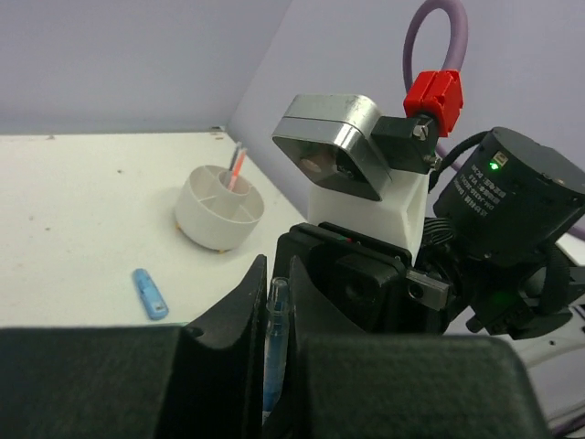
Input: What's the range from the camera to pixel (539, 174)?
A: 2.9 inches
B: 6.2 inches
Output: B
Input: Okay, how far behind pixel (356, 146) does pixel (35, 196) sit?
A: 24.4 inches
B: 16.0 inches
C: 37.3 inches
D: 10.5 inches
Output: B
Input: how far is it pixel (215, 58) to pixel (539, 174)
A: 22.4 inches
B: 31.9 inches
Output: B
Input: depth of pixel (215, 58)
A: 56.5 inches
B: 32.2 inches
Output: B
Input: What's the distance to pixel (466, 281) from the camera position?
A: 17.7 inches
B: 12.1 inches
C: 5.7 inches
D: 8.3 inches
Output: D
Input: What's the spatial distance between pixel (424, 43) and pixel (369, 72)?
A: 3.4 inches
B: 5.0 inches
Output: B
